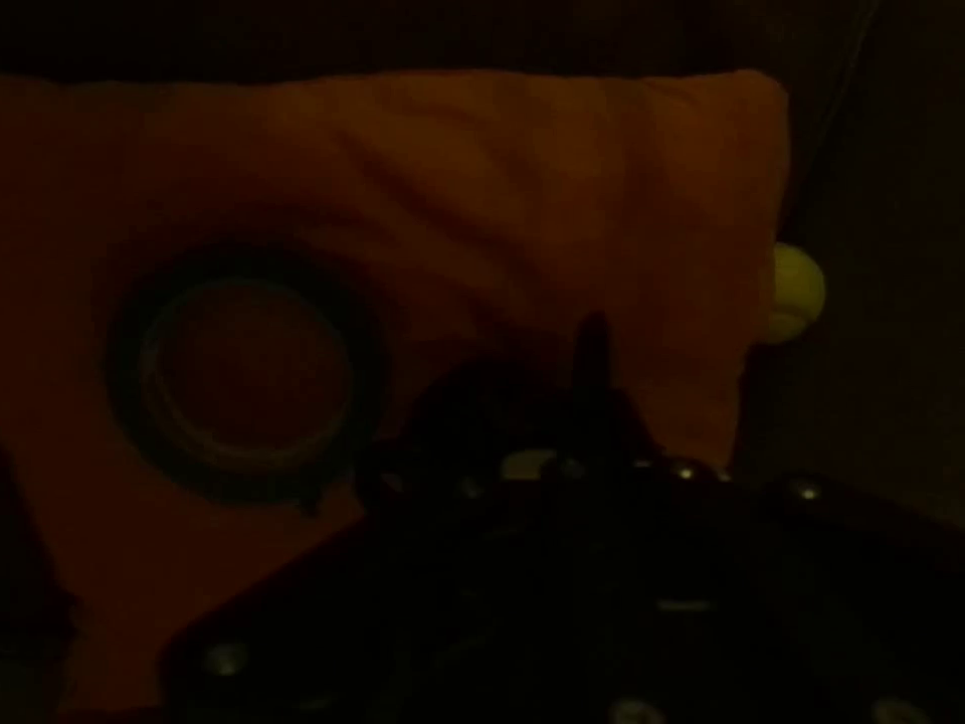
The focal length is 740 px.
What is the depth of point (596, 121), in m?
0.32
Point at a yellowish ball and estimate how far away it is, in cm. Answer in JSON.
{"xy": [799, 295], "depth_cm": 41.5}
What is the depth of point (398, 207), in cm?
29.4
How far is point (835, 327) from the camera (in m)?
0.43
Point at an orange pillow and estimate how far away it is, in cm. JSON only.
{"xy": [444, 150], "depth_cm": 29.9}
